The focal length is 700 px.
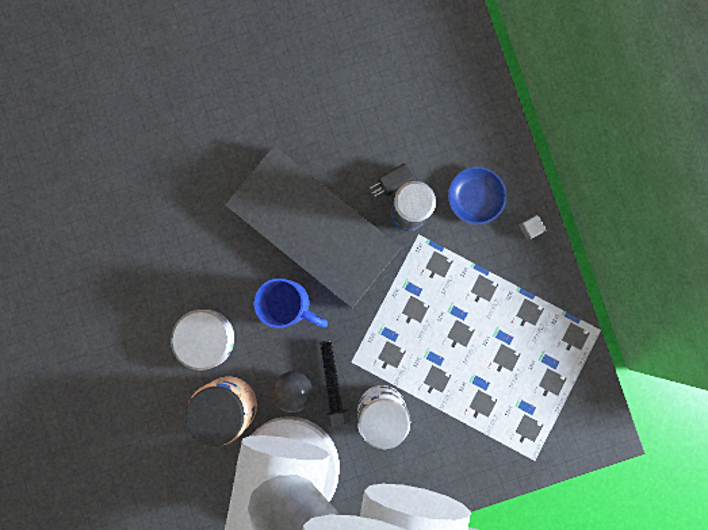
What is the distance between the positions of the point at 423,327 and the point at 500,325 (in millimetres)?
112

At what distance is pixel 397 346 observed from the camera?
40.24 inches

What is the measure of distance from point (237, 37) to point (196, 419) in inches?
22.00

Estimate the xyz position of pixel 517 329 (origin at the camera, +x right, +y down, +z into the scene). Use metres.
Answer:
(0.237, 0.093, 1.021)

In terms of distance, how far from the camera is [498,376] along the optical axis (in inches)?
40.08

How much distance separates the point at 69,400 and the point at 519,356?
652 millimetres

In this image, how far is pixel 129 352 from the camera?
1.03m

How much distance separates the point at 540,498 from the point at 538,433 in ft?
2.28

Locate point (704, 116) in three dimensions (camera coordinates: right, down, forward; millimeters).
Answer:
(488, -206, 973)

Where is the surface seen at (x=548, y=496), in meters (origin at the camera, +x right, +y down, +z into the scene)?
(0.445, 0.530, 1.622)

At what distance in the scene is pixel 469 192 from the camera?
102.8 centimetres

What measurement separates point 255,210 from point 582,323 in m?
0.50

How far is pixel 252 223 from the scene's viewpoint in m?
1.00

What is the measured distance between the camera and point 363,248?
3.255 ft

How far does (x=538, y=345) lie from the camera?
3.345ft

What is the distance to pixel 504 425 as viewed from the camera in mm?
1015

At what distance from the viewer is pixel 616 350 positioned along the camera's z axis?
64.42 inches
